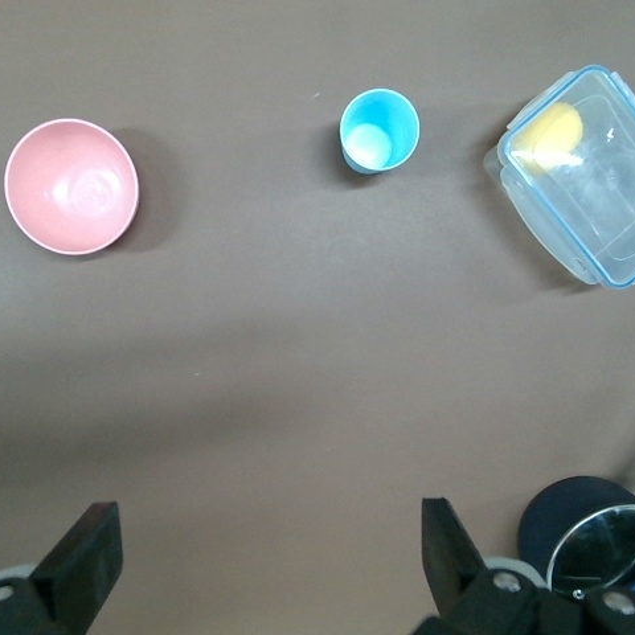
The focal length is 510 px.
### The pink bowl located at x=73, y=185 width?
13.2 centimetres

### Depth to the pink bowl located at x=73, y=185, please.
55.4 centimetres

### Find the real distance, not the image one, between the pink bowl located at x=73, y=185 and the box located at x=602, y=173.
56.3 centimetres

